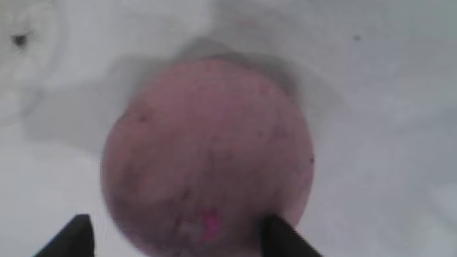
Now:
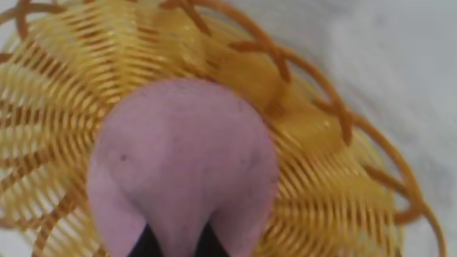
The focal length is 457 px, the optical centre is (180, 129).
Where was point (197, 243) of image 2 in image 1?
on the gripper
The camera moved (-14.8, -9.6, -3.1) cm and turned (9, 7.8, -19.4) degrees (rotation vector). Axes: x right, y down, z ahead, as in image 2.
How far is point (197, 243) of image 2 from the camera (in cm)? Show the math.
In image 1: it moves with the camera, so can't triangulate
Estimated depth ≈ 10.3 cm
